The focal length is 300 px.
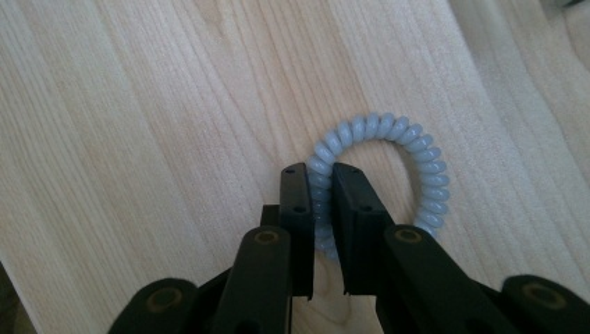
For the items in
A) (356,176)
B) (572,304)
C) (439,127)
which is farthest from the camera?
(439,127)

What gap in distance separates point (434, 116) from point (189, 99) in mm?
87

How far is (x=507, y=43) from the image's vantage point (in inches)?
3.97

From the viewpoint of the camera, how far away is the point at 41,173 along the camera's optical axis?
0.116m

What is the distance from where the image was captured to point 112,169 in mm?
114

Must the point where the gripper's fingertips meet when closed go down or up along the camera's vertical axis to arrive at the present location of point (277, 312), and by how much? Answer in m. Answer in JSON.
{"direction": "down", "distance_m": 0.017}

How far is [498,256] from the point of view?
0.354 feet

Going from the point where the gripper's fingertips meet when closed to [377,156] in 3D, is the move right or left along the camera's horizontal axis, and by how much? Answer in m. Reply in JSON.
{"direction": "right", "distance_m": 0.020}

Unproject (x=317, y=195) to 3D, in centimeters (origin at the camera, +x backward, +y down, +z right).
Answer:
(-9.0, 0.9, 0.7)

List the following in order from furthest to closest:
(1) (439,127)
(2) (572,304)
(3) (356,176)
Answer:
(1) (439,127)
(3) (356,176)
(2) (572,304)

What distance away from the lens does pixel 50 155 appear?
4.52 inches

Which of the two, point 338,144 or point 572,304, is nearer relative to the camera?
point 572,304

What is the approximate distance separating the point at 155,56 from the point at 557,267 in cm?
16.3

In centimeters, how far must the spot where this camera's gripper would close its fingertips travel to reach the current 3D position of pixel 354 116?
2.8

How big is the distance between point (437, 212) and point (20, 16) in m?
0.161

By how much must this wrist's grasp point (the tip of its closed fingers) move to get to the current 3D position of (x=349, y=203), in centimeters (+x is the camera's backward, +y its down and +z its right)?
(3.9, 0.2, 0.5)

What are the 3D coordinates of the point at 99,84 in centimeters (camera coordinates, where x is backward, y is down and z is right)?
(-11.1, -3.1, -7.2)

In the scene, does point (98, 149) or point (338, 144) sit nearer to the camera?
point (338, 144)

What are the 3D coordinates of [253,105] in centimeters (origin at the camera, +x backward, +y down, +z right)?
(-10.9, -2.2, -1.5)

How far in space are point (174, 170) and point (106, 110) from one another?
0.034m

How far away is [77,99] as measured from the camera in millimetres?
112

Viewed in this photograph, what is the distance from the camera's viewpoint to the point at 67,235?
117 millimetres

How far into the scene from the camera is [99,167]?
0.114 metres

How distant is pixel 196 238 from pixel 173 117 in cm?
4.6

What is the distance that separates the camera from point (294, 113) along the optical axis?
0.108 metres

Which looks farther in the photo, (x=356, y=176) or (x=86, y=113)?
(x=86, y=113)
